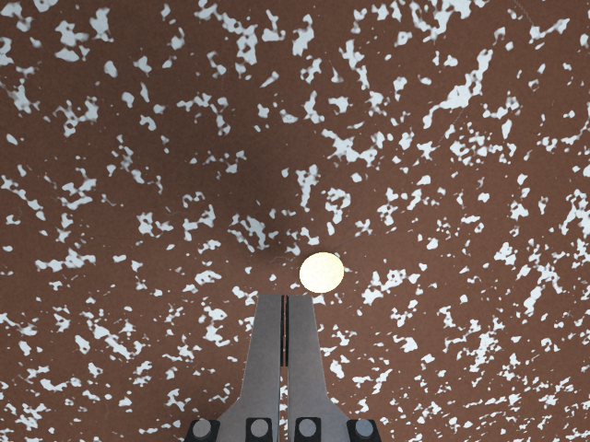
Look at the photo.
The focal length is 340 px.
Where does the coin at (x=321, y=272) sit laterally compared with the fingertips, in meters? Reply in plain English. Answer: The lateral offset of the coin at (x=321, y=272) from the gripper fingertips is 0.018 meters to the right.
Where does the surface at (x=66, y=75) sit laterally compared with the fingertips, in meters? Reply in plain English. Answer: The lateral offset of the surface at (x=66, y=75) from the gripper fingertips is 0.084 meters to the left.
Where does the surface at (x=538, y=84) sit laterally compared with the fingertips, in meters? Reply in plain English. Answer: The lateral offset of the surface at (x=538, y=84) from the gripper fingertips is 0.114 meters to the right.
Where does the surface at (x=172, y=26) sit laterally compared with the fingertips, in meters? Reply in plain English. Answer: The lateral offset of the surface at (x=172, y=26) from the gripper fingertips is 0.042 meters to the left.
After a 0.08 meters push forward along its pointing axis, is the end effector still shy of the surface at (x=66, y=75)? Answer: no
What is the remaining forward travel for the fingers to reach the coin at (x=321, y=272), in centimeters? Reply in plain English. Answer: Along the tool axis, the coin at (x=321, y=272) sits beyond the tool tip by 2.8 centimeters.
